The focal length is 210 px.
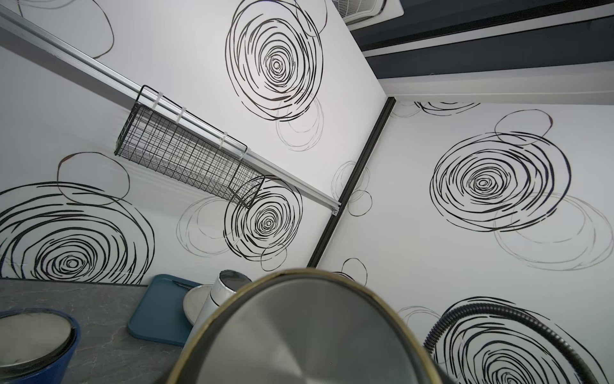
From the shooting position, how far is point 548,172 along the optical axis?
1.918ft

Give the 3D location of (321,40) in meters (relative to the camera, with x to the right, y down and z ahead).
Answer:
(0.054, -0.469, 0.699)

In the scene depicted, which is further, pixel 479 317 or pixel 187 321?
pixel 479 317

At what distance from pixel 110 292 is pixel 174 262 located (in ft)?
0.507

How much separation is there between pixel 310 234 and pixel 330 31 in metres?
0.719

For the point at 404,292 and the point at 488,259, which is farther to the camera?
the point at 404,292

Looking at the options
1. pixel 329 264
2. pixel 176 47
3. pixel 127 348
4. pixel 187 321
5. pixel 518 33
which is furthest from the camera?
pixel 518 33

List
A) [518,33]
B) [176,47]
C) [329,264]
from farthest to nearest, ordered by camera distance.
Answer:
[518,33]
[329,264]
[176,47]

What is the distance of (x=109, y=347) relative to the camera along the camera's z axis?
15.37 inches

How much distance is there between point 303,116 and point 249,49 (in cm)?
24.7

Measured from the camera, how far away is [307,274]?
0.105 meters

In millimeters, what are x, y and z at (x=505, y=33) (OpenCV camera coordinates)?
(1305, -981, 1391)

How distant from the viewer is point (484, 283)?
0.601m

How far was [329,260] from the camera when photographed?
0.959 metres

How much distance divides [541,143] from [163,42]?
1.016m

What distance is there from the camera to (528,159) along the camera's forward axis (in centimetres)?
62.0

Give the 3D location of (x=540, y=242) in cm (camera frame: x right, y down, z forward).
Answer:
(61.2, 11.6, 55.5)

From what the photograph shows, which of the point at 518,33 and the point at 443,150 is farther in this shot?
the point at 518,33

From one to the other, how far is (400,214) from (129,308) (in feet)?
2.774

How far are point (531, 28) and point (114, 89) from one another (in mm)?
2080

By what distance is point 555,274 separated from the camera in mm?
523

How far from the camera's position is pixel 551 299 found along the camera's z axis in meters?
0.516

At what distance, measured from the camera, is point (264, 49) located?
60.3 cm
